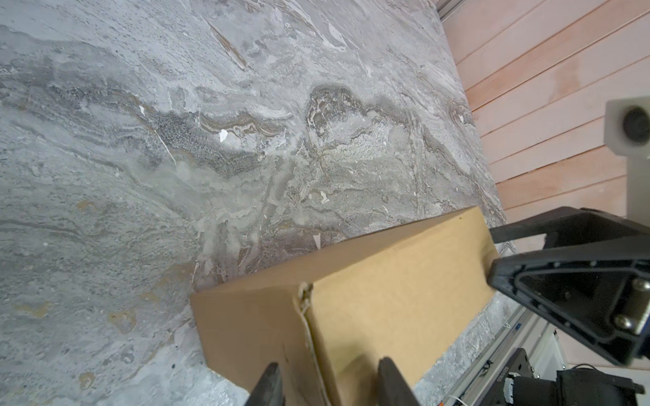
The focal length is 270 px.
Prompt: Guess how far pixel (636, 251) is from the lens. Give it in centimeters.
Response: 13.6 centimeters.

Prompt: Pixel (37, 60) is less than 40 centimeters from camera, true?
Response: Yes.

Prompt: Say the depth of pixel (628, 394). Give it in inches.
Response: 12.7 inches.

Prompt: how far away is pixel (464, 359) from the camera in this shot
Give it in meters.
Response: 0.387 meters.

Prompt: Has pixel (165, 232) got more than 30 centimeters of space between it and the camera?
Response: No.

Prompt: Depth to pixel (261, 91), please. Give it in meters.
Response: 0.299 meters.

